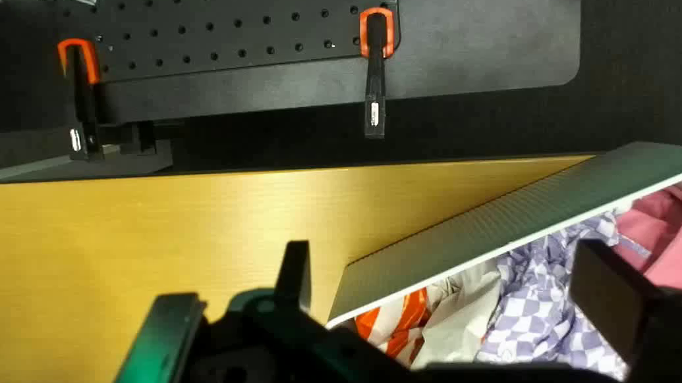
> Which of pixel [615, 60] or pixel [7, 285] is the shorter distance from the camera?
pixel [7, 285]
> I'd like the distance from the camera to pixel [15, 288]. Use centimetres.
60.6 centimeters
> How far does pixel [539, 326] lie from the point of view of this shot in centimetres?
40.1 centimeters
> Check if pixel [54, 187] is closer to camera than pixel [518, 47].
no
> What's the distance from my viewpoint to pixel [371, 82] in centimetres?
42.1 centimeters
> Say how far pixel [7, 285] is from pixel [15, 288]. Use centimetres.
1.0 centimeters
